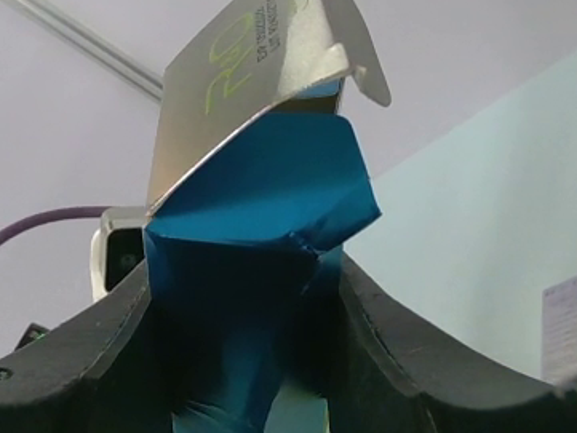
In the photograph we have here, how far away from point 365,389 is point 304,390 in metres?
0.033

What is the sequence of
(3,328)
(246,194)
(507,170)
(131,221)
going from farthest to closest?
(3,328), (507,170), (131,221), (246,194)

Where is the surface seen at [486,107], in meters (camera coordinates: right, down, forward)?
(0.266, -0.147, 0.851)

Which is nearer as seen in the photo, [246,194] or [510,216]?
[246,194]

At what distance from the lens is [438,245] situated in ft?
2.436

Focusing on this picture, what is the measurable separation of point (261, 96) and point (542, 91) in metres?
0.729

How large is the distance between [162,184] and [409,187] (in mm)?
840

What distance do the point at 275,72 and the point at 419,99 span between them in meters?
0.834

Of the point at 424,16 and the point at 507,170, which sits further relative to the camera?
the point at 424,16

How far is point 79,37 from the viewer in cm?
97.6

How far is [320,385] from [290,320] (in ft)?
0.064

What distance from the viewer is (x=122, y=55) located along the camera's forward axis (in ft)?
3.300

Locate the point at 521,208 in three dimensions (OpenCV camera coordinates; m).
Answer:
(0.232, -0.008, 0.636)

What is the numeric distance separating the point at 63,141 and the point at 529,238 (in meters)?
0.694

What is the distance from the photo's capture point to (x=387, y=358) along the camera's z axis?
0.274 ft

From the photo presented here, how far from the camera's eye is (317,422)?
12.1 centimetres

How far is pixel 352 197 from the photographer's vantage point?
0.103 metres

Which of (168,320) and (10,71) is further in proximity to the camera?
(10,71)

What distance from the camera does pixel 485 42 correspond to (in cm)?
78.0

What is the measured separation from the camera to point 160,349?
0.357ft

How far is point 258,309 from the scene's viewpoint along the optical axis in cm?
10.3

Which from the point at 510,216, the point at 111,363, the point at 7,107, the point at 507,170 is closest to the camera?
the point at 111,363

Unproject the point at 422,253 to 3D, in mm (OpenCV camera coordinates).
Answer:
(161, 44, 768)
